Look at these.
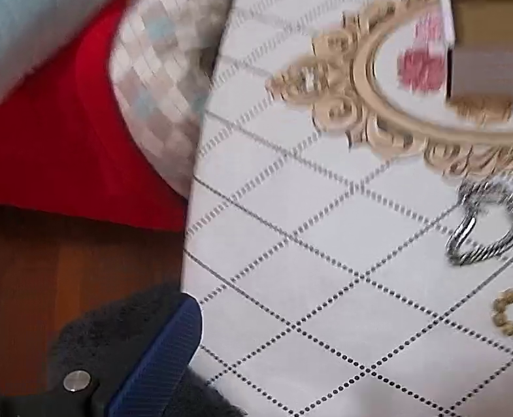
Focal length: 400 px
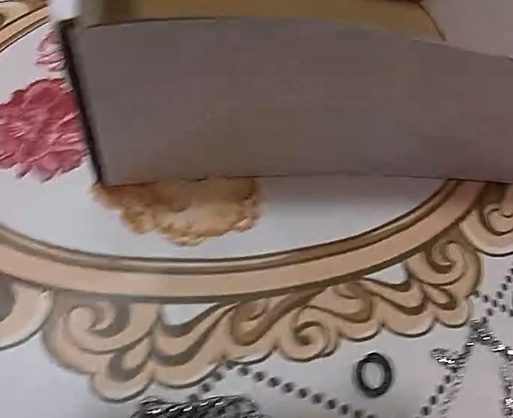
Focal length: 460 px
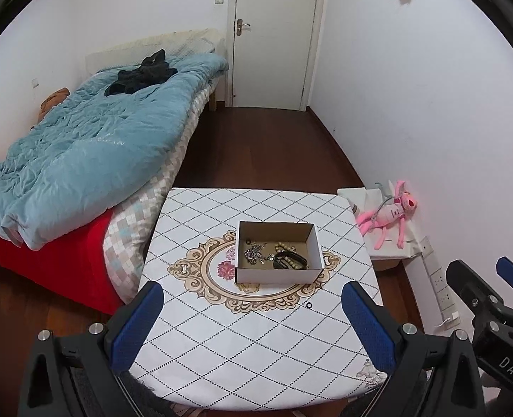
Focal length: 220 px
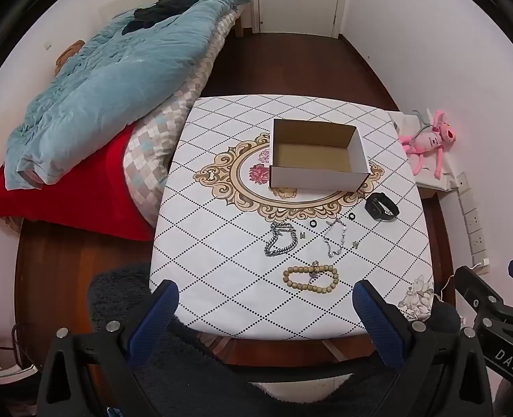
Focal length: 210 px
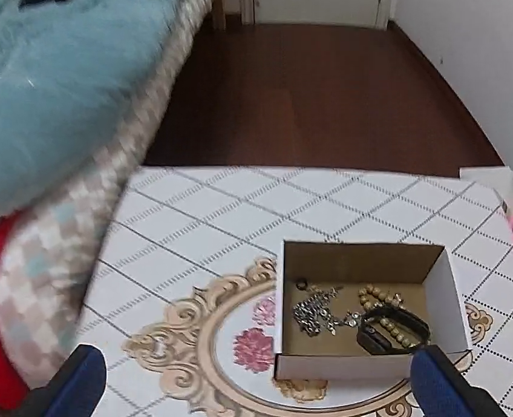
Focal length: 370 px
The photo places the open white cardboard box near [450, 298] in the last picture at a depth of 0.322 meters.
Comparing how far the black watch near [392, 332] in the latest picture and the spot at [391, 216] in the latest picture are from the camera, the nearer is the black watch near [392, 332] in the latest picture.
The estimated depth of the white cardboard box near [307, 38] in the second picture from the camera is 0.102 meters.
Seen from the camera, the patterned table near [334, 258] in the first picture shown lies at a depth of 0.285 meters.
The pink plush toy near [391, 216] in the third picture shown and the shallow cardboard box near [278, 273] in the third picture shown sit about 0.762 meters from each other.
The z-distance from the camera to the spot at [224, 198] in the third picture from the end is 0.617 meters.
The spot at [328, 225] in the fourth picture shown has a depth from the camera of 0.366 meters.
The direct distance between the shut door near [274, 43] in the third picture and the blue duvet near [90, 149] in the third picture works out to 2.073 meters.
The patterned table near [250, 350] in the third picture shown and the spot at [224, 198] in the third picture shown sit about 0.409 meters from each other.
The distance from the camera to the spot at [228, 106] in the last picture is 1.456 meters.
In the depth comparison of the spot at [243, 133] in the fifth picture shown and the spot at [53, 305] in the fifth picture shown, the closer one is the spot at [53, 305] in the fifth picture shown.
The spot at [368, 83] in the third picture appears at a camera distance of 1.111 meters.
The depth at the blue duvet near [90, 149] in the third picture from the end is 0.464 meters.
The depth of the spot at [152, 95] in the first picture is 0.398 meters.
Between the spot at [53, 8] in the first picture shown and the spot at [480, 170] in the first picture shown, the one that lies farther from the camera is the spot at [53, 8] in the first picture shown.
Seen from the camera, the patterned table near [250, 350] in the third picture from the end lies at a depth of 0.345 meters.
